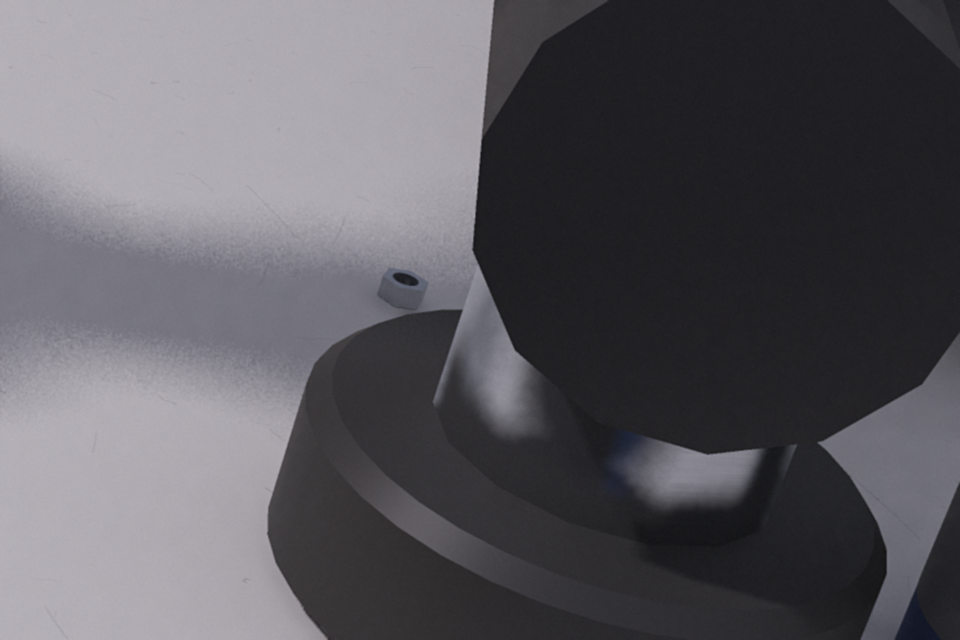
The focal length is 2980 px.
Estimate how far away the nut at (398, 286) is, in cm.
67.7
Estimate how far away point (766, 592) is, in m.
0.521
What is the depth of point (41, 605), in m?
0.515
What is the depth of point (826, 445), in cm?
66.9
